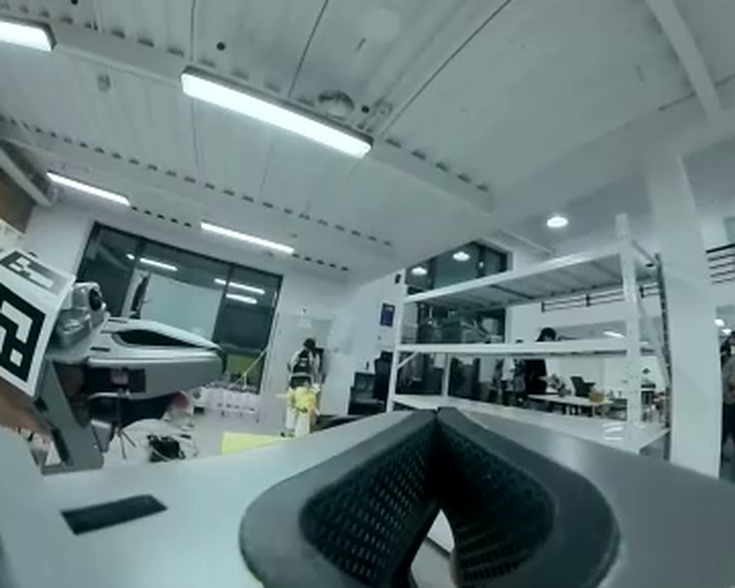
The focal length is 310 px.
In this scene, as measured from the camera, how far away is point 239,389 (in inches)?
212.02

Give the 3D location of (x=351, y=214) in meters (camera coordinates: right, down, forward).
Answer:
(-0.215, -0.960, 3.723)

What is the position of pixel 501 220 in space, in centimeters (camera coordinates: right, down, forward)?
(123.7, -67.7, 262.8)

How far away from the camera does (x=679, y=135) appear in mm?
1085

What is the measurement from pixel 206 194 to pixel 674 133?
4.51m

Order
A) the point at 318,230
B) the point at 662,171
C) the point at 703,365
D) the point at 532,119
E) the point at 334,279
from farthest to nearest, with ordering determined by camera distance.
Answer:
the point at 334,279, the point at 318,230, the point at 532,119, the point at 662,171, the point at 703,365

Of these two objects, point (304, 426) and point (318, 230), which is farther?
point (318, 230)

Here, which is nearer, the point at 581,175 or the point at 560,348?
the point at 560,348

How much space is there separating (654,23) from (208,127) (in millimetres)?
3233

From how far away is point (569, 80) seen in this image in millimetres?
1282

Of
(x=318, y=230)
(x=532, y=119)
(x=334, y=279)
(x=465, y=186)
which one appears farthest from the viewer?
(x=334, y=279)

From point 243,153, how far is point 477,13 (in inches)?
93.91

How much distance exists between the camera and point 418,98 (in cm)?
175.2

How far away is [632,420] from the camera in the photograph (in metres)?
0.90

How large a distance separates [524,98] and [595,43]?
55.5 centimetres

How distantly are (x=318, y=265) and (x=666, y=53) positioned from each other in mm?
5845

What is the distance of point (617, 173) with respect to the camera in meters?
1.56

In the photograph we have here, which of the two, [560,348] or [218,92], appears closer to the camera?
[560,348]

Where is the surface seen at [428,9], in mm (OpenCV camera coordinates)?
(235, -1401, 1139)

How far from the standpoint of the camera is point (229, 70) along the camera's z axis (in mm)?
1769

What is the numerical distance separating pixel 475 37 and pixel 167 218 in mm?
5413

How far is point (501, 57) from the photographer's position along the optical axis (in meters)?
1.30

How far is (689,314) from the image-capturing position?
1021 millimetres
